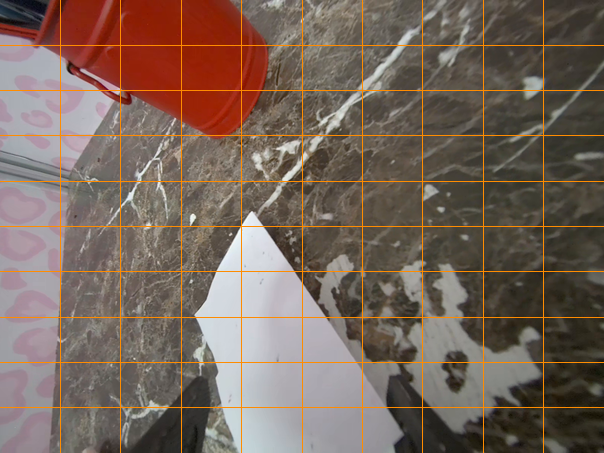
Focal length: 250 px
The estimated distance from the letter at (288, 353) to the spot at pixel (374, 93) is 141 millimetres.
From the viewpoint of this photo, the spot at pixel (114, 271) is 302 millimetres away.
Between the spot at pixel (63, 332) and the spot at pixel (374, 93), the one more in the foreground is the spot at pixel (374, 93).
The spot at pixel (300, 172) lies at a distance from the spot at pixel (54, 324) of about 567 millimetres.
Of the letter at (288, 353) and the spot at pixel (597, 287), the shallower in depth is the spot at pixel (597, 287).
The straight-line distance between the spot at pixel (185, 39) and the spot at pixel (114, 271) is 269 millimetres.
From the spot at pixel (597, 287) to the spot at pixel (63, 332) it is 553 millimetres.
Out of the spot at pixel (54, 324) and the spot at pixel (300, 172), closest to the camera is the spot at pixel (300, 172).
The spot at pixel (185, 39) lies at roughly 150 millimetres from the camera.
